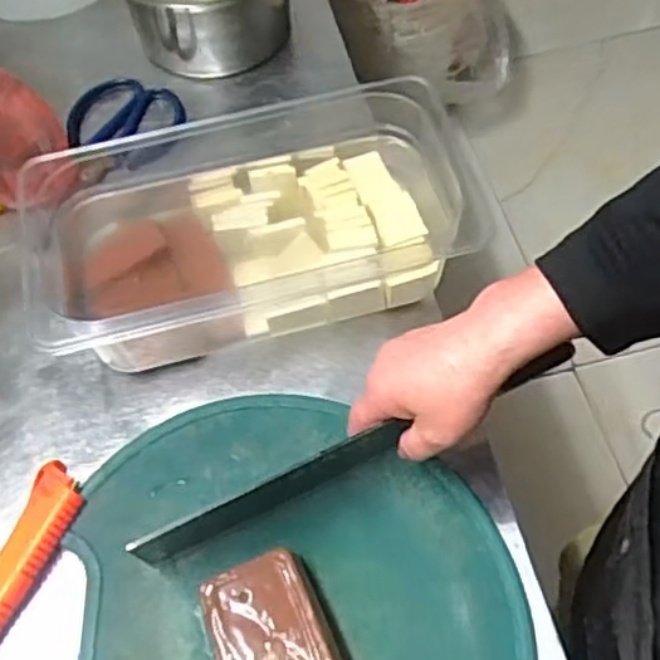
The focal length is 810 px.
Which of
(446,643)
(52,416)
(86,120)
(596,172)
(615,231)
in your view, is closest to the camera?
(615,231)

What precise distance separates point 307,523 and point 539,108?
1.44m

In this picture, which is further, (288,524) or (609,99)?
(609,99)

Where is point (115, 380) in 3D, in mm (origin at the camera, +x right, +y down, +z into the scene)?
(-162, 38, 608)

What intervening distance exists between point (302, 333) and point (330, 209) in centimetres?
9.8

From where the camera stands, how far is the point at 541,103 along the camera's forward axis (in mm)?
1755

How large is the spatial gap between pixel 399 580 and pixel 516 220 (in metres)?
1.19

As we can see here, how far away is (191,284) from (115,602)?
230 mm

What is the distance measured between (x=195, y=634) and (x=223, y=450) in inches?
4.84

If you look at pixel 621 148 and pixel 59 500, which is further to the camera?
pixel 621 148

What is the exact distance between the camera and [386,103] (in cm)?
61.6

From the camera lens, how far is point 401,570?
1.707 feet

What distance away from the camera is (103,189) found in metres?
0.63

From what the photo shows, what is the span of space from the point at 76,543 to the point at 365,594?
0.20 metres

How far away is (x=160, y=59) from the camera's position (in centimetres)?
78.3

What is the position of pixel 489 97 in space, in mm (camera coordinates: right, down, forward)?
(332, -484, 1669)

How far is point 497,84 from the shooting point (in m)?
1.66

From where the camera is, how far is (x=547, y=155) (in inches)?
69.98

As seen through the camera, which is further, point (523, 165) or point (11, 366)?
point (523, 165)

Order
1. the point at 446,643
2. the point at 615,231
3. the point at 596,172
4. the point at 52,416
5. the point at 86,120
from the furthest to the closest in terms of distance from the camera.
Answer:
the point at 596,172
the point at 86,120
the point at 52,416
the point at 446,643
the point at 615,231

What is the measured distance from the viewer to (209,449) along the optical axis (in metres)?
0.57

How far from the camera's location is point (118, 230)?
2.087 ft

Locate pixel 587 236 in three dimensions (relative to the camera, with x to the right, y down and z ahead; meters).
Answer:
(0.139, -0.050, 0.432)
